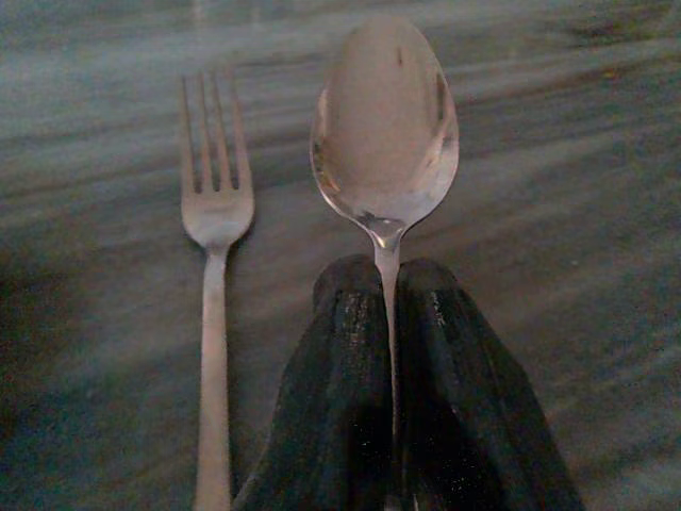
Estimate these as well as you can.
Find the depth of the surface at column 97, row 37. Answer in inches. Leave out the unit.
8.5
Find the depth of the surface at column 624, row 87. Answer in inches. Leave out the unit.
7.4
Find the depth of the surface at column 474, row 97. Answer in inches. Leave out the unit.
7.1
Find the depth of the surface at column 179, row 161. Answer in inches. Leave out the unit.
5.7
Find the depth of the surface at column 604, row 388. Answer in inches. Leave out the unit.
3.9
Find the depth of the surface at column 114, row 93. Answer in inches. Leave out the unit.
6.9
